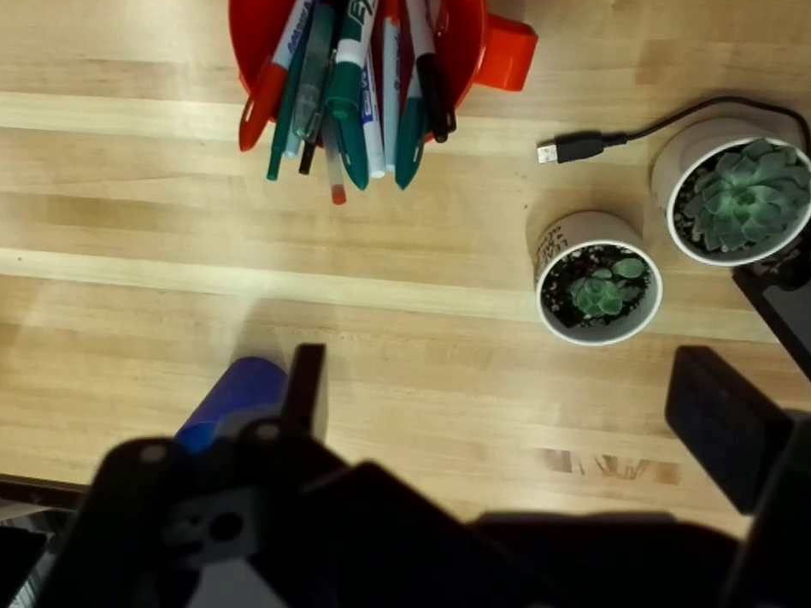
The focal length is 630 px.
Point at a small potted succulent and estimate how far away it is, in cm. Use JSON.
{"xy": [735, 179], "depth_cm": 37.0}
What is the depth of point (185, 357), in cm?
56.8
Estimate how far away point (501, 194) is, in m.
0.449
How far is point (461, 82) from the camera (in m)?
0.343
